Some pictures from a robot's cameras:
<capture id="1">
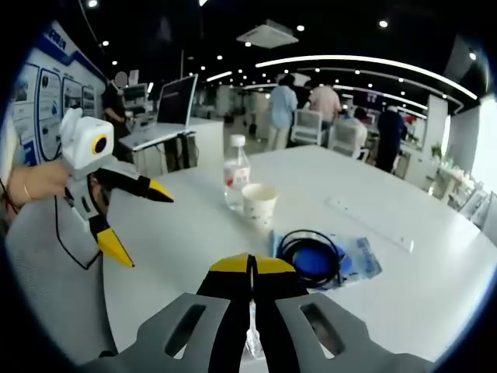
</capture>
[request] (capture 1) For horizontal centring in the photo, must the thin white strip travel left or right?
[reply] left
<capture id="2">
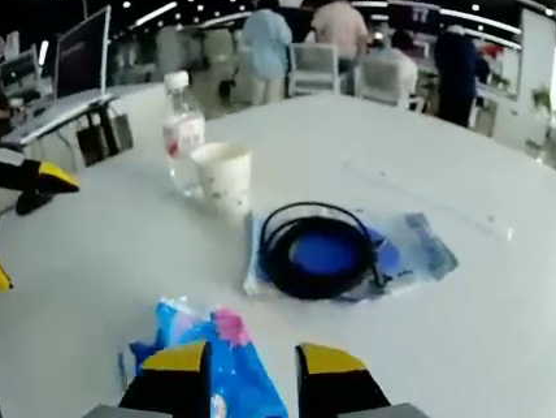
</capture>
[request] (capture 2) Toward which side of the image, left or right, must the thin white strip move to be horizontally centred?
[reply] right
